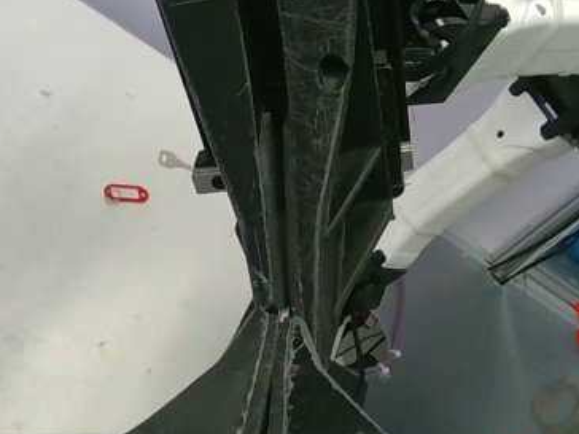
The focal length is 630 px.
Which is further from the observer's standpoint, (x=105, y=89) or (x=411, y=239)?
(x=105, y=89)

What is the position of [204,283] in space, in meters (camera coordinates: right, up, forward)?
(-0.090, -0.072, 0.665)

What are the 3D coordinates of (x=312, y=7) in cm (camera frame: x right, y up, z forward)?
(0.6, 5.4, 16.5)

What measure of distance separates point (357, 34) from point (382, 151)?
0.134 ft

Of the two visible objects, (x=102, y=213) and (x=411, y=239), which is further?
(x=102, y=213)

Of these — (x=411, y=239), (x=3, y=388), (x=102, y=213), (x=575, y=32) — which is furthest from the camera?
(x=102, y=213)

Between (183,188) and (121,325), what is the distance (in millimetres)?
199

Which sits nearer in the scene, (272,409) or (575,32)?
(272,409)

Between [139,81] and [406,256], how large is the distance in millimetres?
422

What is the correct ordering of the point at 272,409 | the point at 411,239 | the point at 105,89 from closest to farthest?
1. the point at 272,409
2. the point at 411,239
3. the point at 105,89

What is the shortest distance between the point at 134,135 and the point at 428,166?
36.2 cm

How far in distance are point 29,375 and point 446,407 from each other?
18.17 inches

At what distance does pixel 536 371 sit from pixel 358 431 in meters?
0.855

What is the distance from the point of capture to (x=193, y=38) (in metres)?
0.172

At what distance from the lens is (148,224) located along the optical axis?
0.677m

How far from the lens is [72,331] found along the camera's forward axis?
56.2cm

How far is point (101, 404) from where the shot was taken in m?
0.534

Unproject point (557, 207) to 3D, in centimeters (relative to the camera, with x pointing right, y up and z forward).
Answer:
(36.6, 1.3, 84.6)

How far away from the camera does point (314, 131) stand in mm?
167

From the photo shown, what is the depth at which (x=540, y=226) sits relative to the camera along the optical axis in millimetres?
865

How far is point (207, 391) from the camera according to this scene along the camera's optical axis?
0.095 metres

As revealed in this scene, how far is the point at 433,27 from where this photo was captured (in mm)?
295

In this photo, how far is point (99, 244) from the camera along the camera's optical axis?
2.076ft
